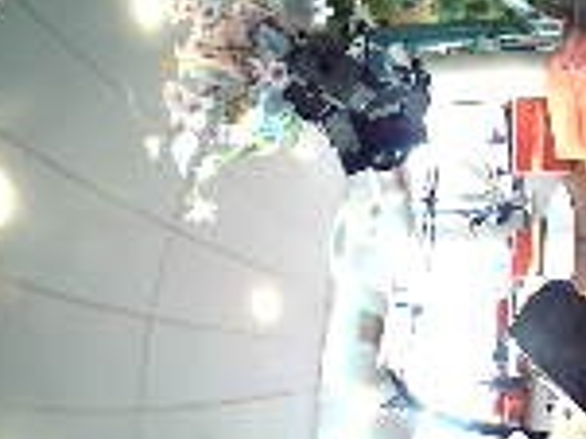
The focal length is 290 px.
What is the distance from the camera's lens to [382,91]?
0.32m

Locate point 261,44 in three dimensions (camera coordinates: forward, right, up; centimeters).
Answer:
(32.9, -4.7, 20.1)

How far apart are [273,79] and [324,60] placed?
0.238 feet

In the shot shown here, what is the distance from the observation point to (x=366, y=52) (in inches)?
11.79

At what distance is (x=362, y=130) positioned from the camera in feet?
1.38

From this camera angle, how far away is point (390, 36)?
295 millimetres

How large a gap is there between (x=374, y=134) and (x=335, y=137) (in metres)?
0.06

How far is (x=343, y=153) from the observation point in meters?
0.43

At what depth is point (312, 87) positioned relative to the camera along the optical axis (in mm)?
283

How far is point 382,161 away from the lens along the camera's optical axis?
43.0 centimetres

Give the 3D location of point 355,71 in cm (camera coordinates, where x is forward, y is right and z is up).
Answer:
(28.2, 5.4, 15.0)

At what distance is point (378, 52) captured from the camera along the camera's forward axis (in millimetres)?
298

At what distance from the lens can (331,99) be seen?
0.28 metres

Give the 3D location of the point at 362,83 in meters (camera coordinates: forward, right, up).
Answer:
(0.301, 0.066, 0.148)
